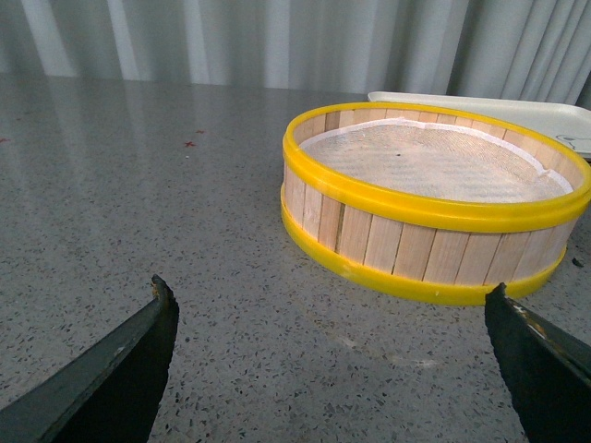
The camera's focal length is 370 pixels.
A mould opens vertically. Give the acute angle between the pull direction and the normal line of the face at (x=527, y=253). 89°.
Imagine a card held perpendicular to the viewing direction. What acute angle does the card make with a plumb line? 31°.
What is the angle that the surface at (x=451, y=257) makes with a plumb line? 0°.
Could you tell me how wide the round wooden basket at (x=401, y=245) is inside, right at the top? 0.211 metres.
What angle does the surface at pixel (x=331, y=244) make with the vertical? 2°.
